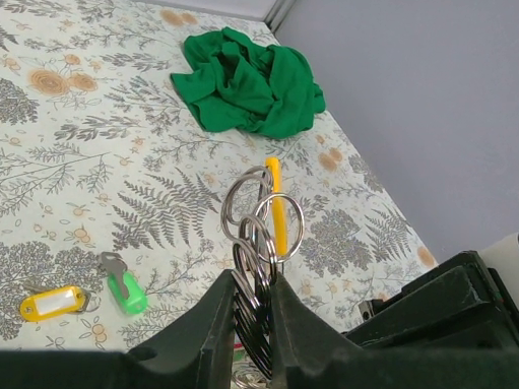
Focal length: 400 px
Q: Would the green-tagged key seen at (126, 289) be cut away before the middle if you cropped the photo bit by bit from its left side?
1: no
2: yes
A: 2
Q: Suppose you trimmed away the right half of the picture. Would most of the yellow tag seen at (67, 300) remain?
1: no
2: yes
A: 2
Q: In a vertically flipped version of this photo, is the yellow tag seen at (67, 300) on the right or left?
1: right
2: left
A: 2
